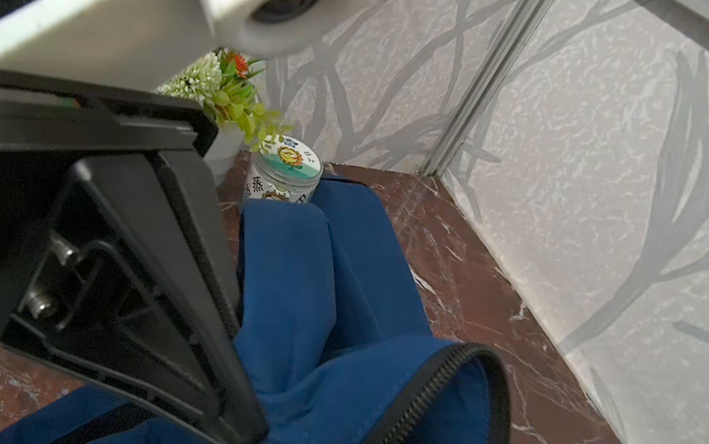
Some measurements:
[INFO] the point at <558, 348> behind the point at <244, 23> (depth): 57 cm
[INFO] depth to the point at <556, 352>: 64 cm
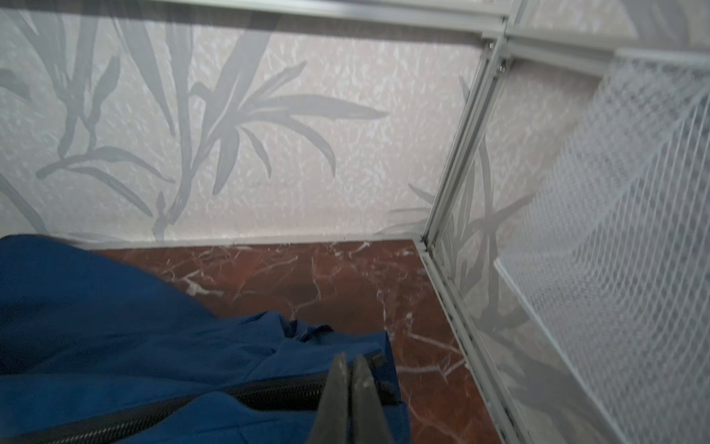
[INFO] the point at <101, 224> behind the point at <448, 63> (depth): 10 cm
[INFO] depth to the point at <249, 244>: 52 cm
